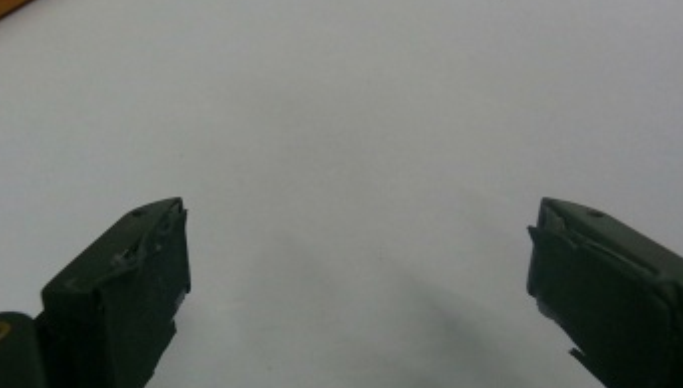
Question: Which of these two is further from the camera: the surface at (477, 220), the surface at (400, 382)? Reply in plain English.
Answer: Farther: the surface at (477, 220)

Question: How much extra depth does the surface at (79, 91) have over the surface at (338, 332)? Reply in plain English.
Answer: The surface at (79, 91) sits 1.4 inches further back.

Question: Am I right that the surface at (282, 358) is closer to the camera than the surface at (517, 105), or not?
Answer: Yes

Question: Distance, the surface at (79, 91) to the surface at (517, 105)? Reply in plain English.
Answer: Roughly 6.4 inches.

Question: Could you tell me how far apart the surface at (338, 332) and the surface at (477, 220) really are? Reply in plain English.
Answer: 2.3 inches or so.

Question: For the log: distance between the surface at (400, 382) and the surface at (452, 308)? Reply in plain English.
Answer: Somewhere around 1.0 inches.

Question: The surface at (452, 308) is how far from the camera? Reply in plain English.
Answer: The camera is 4.9 inches from the surface at (452, 308).

